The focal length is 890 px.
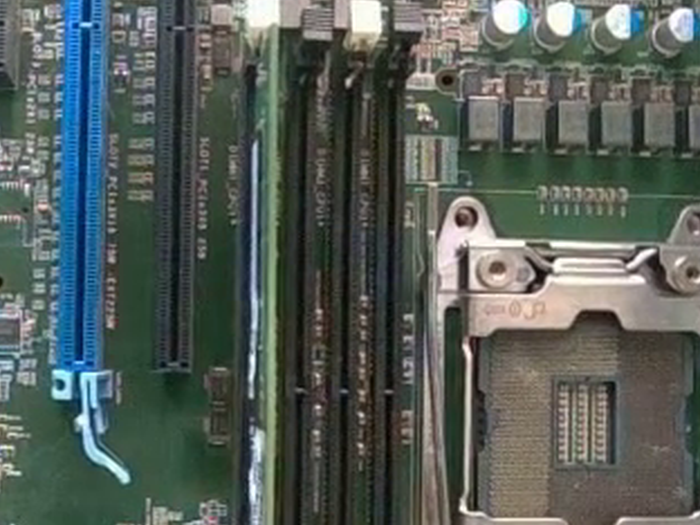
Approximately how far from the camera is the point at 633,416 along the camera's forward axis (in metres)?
0.217

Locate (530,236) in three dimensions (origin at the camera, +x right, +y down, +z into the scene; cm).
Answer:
(4.2, -0.6, 21.9)

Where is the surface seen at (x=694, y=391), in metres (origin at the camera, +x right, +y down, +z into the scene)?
(0.081, 0.031, 0.221)

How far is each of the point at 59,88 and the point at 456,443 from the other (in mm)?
123

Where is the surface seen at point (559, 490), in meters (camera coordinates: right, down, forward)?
(0.048, 0.053, 0.211)

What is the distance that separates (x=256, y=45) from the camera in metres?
0.194

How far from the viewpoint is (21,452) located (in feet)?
0.624

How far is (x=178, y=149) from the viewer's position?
20.1 cm

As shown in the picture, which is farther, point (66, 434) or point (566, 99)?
point (566, 99)

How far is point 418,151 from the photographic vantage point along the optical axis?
216mm

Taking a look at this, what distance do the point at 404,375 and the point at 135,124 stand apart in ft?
0.280

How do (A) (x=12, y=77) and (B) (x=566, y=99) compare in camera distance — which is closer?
(A) (x=12, y=77)

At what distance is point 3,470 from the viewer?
0.189 meters

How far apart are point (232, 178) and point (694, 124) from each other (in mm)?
110

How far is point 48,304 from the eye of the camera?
0.195 m

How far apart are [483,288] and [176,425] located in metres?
0.078

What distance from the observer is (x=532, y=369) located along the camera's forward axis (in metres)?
0.212

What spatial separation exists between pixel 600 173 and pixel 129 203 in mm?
112

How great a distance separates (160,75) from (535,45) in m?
0.090

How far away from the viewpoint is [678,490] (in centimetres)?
21.7
